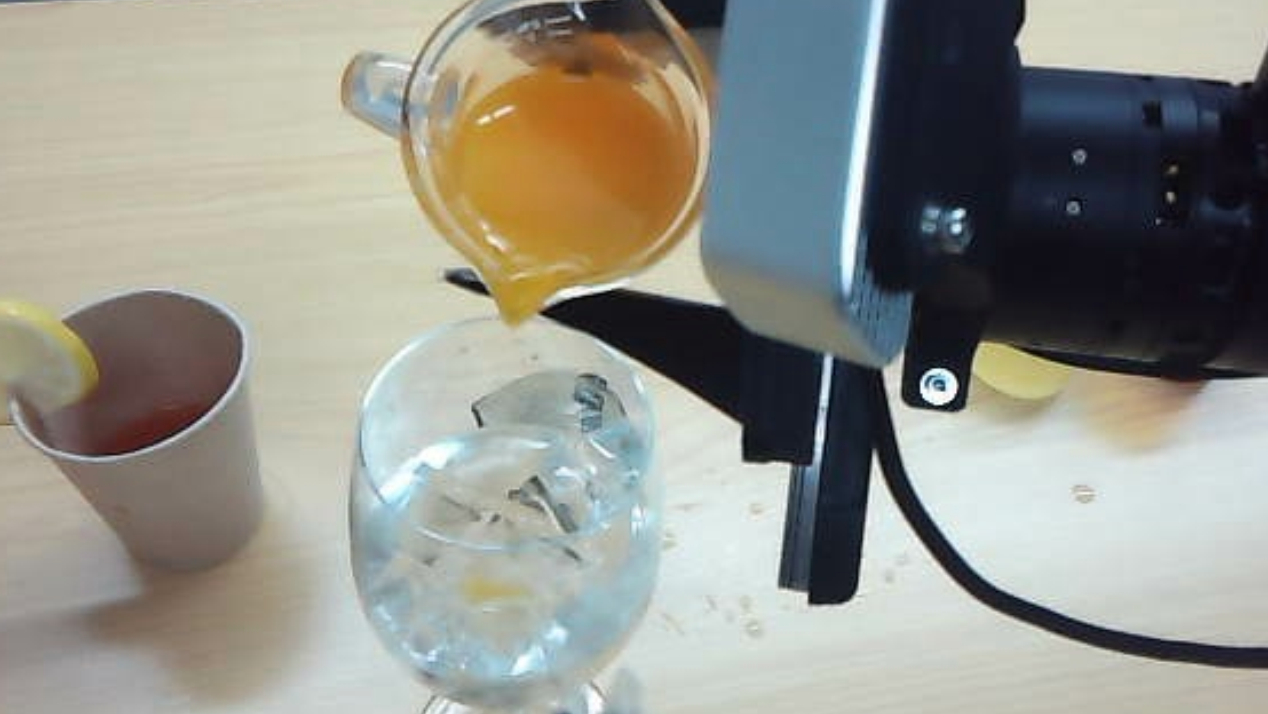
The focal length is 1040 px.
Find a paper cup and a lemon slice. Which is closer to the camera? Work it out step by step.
Paper cup: at (154, 390), depth ≈ 40.2 cm
Lemon slice: at (3, 348), depth ≈ 33.7 cm
Depths: 33.7 < 40.2
Closer: lemon slice
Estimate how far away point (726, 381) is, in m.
0.21
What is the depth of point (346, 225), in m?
0.55
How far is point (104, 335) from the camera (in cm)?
37.6
